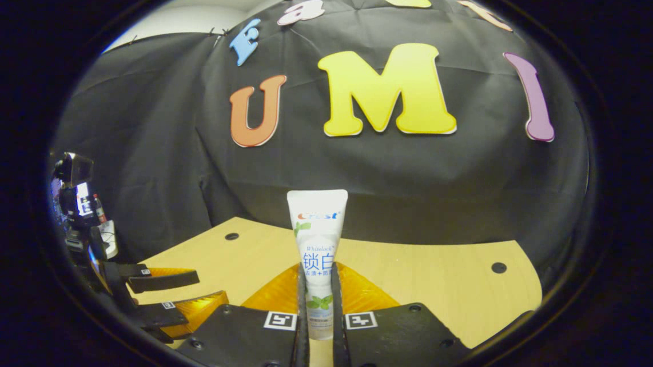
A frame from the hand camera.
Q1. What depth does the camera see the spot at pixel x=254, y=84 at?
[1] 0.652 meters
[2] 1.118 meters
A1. 1

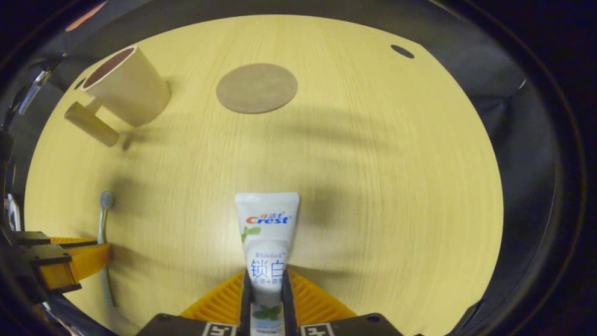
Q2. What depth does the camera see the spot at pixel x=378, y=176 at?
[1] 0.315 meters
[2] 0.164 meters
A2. 2

